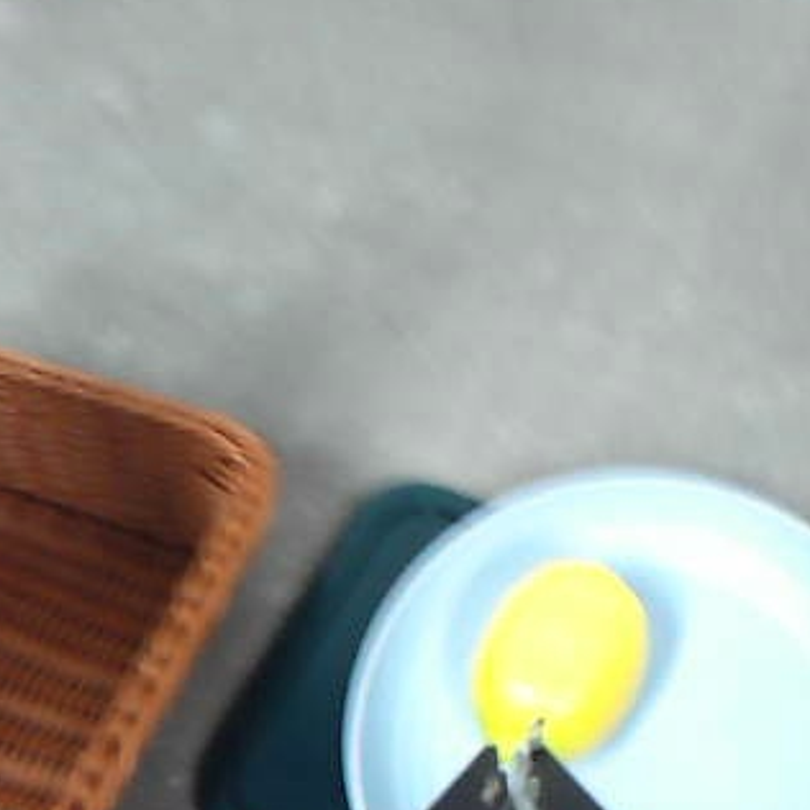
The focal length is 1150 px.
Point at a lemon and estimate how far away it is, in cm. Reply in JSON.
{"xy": [560, 654], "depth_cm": 37.8}
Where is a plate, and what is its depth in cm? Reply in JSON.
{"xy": [803, 736], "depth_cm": 40.7}
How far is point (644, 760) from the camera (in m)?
0.41
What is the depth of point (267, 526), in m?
0.48
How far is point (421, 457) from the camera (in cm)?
49.1
